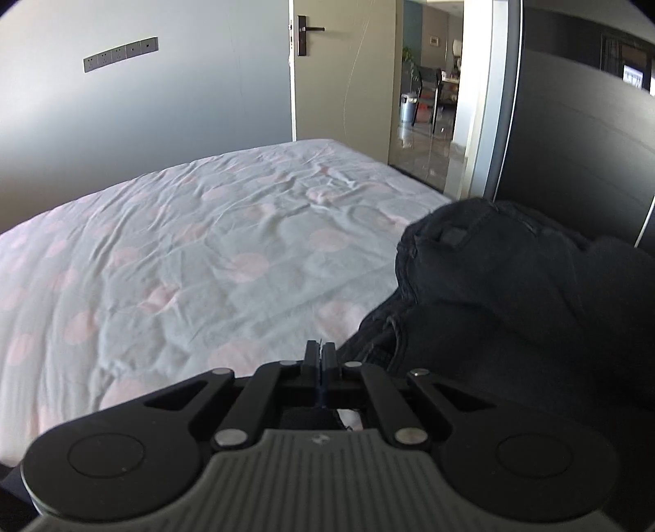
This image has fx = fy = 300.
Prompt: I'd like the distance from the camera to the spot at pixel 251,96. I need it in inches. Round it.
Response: 59 in

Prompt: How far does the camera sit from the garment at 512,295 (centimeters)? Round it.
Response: 21 cm

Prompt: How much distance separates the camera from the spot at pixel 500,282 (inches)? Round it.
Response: 9 in

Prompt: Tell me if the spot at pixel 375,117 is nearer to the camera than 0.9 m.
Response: no

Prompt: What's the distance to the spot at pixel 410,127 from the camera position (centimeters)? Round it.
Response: 367 cm

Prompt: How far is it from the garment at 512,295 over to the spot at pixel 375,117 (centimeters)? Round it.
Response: 203 cm

